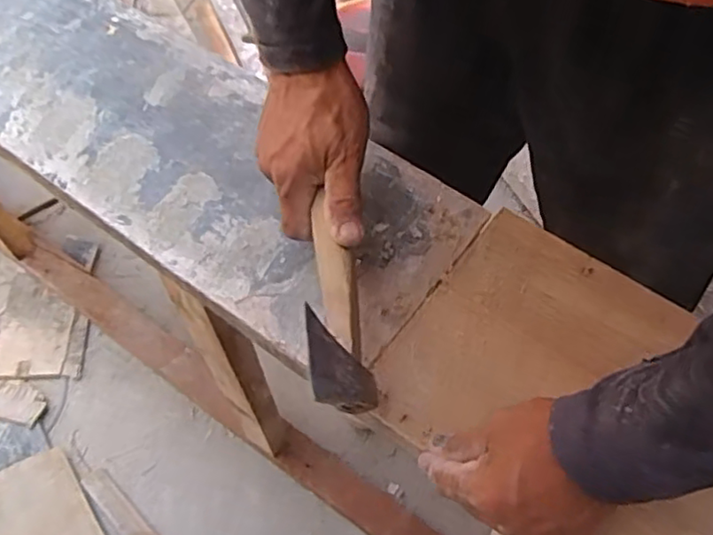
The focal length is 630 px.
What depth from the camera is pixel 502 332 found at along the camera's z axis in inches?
19.01

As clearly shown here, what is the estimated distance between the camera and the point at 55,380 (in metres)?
1.154

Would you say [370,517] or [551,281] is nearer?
[551,281]

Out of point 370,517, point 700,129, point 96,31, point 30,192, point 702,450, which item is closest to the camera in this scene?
point 702,450

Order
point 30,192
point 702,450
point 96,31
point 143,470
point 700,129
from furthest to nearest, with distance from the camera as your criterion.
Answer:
1. point 30,192
2. point 143,470
3. point 96,31
4. point 700,129
5. point 702,450

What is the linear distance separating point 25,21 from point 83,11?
0.058 meters

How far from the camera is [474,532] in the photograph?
3.186ft

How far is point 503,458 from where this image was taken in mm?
361

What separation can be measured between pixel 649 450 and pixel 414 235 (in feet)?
0.891

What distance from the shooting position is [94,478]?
1049mm

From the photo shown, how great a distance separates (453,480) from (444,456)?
37mm

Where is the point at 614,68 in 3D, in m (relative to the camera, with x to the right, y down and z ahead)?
(0.185, -0.141, 0.448)

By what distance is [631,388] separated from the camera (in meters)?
0.327

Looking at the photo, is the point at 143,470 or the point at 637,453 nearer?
the point at 637,453

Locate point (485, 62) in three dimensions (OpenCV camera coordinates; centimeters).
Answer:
(10.3, -16.0, 50.0)

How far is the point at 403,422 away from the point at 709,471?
21.1 centimetres

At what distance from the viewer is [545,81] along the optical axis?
48.0 cm

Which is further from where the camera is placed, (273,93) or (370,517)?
(370,517)

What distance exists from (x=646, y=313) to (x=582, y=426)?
0.175 meters

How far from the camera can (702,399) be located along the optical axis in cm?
28.1

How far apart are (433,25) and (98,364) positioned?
924 mm

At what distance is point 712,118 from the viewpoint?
1.445 ft

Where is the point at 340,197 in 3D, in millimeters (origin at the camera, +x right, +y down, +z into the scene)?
(-10, -48, 442)
